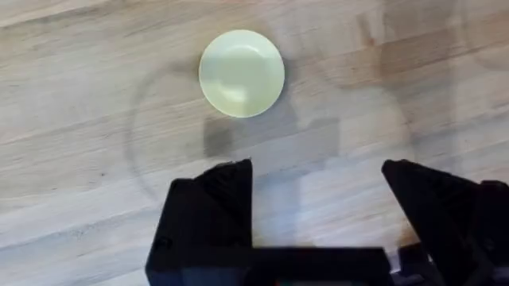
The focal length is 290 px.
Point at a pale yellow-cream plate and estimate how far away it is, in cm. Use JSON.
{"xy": [241, 73], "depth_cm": 39.2}
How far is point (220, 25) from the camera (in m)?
0.38
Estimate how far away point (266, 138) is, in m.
0.42
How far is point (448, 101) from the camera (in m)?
0.43
